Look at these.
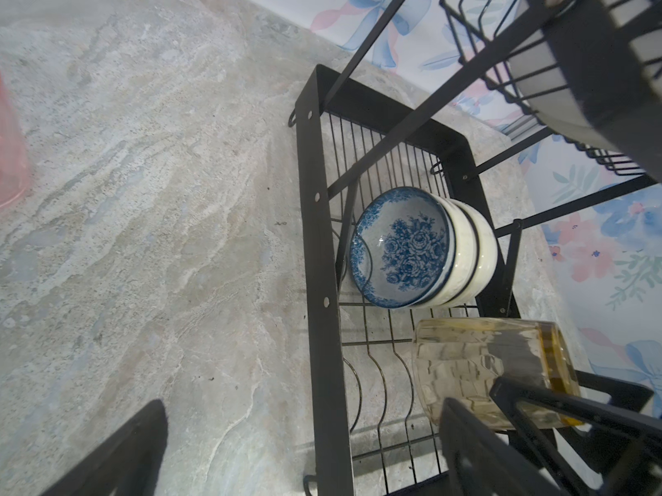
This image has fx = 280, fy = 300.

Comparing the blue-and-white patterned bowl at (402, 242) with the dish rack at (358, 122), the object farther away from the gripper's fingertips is the dish rack.
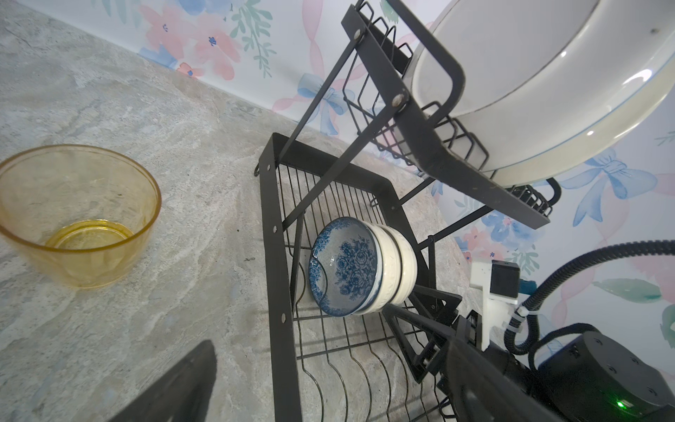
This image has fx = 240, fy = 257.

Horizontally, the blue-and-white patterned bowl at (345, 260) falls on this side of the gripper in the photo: right
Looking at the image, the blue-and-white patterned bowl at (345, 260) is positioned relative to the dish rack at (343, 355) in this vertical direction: up.
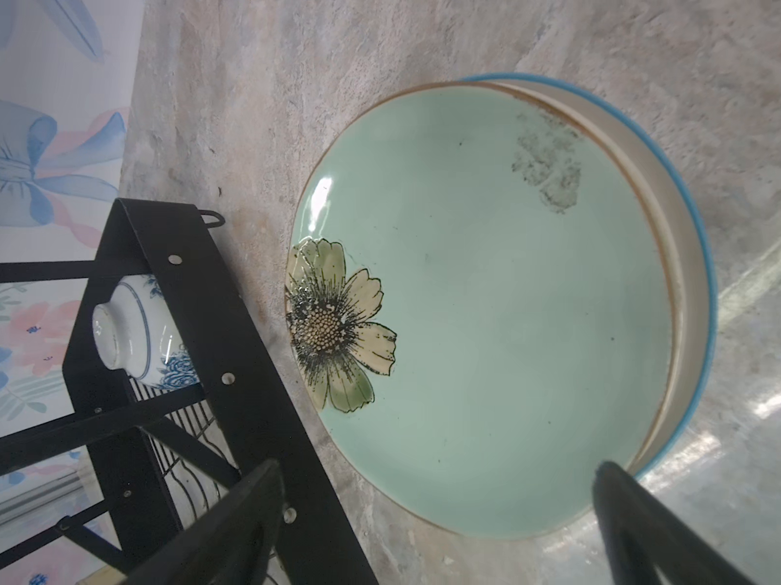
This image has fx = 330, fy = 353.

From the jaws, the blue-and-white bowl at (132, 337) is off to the left as seen in the photo.
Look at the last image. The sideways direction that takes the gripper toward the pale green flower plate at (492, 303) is right.
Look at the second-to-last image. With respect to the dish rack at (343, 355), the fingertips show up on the left side of the frame.
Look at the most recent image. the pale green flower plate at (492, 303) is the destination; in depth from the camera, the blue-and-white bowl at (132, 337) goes closer
